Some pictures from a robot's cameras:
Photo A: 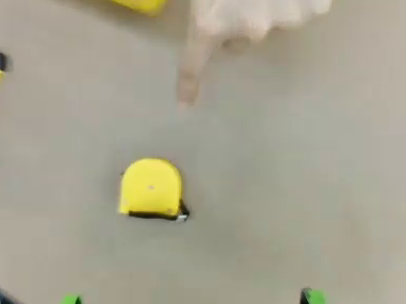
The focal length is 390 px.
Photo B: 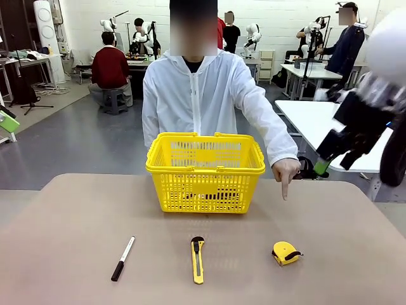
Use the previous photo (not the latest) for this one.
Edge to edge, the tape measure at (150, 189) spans 6.0 cm.
